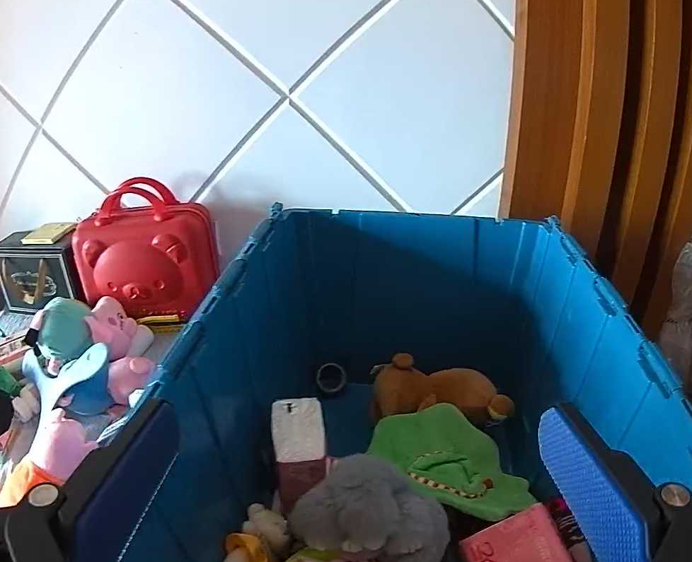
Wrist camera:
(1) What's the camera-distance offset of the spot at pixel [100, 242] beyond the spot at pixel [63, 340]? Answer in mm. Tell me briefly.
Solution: Estimated 162 mm.
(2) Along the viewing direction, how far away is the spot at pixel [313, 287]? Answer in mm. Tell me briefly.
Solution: 655 mm.
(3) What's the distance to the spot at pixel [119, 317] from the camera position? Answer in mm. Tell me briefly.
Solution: 707 mm from the camera.
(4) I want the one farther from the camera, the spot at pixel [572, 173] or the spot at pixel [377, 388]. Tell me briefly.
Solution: Looks like the spot at pixel [572, 173].
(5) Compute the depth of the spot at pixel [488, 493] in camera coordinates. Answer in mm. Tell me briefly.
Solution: Estimated at 453 mm.
